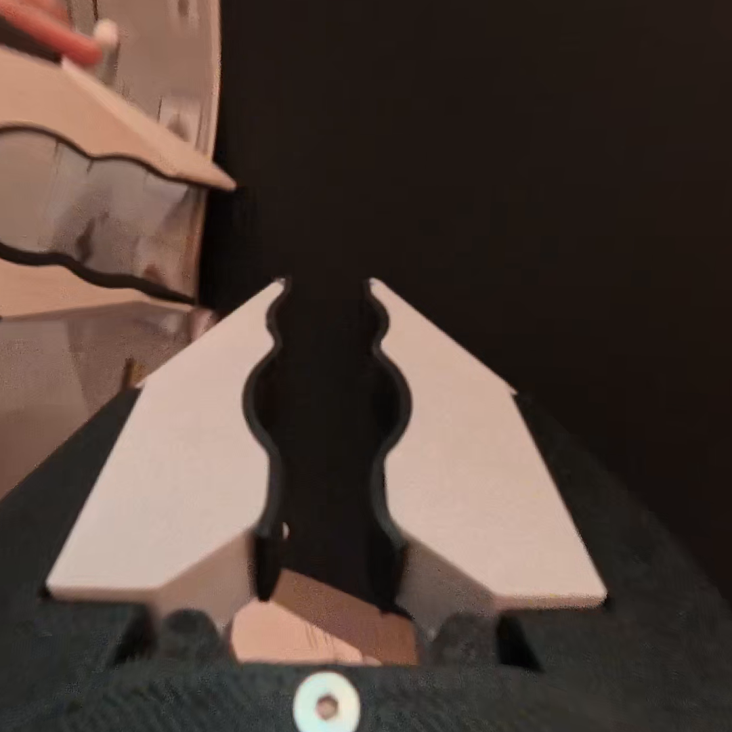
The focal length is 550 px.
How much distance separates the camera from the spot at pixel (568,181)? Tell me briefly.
Seen from the camera, the spot at pixel (568,181) lies at a depth of 4.8 inches.
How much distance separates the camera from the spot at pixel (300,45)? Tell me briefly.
Seen from the camera, the spot at pixel (300,45) lies at a depth of 6.1 inches.
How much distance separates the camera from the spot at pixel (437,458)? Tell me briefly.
Seen from the camera, the spot at pixel (437,458) lies at a depth of 3.3 inches.
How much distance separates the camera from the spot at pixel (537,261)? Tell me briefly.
Seen from the camera, the spot at pixel (537,261) lies at a depth of 5.2 inches.
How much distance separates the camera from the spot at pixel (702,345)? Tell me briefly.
Seen from the camera, the spot at pixel (702,345) lies at a depth of 4.6 inches.
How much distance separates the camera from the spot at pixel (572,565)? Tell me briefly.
Seen from the camera, the spot at pixel (572,565) lies at a depth of 2.8 inches.
